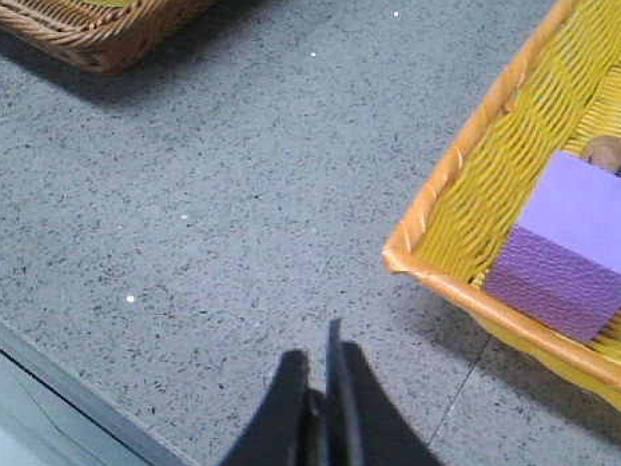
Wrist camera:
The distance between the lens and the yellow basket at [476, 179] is 356 millimeters.
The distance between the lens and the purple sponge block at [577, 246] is 301 millimeters.
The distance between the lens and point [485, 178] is 364 millimeters.
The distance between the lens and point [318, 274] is 379 millimeters.
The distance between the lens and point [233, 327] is 358 millimeters.
